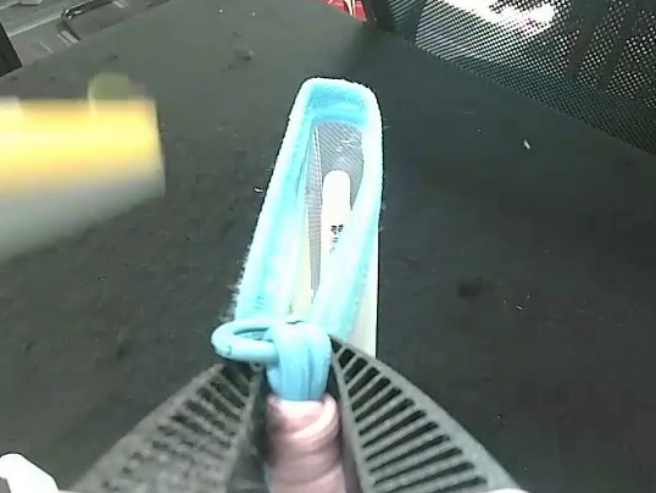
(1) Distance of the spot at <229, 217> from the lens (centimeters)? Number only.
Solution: 43.6
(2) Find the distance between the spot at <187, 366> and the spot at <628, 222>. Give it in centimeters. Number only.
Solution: 32.4
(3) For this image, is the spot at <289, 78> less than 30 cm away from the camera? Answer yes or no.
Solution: No.
